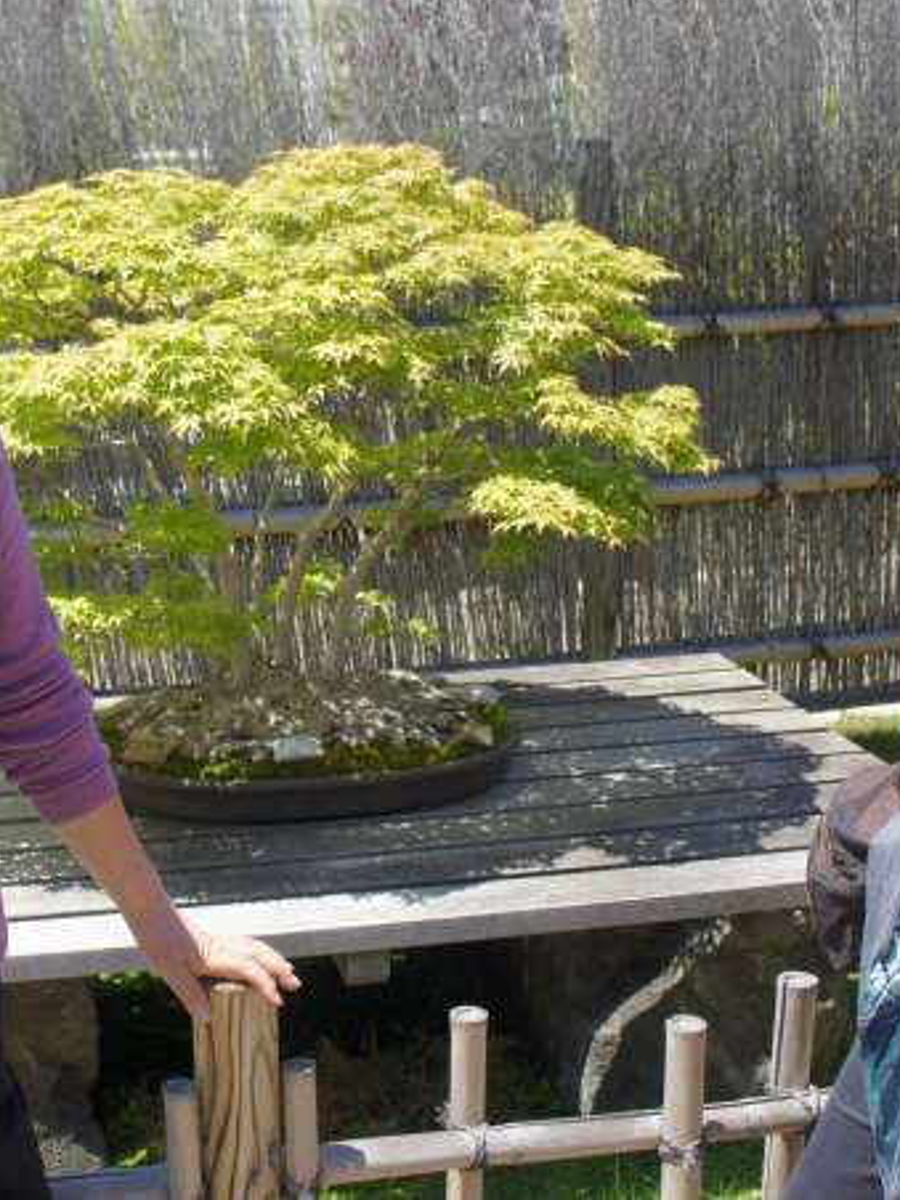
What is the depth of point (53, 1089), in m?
3.168
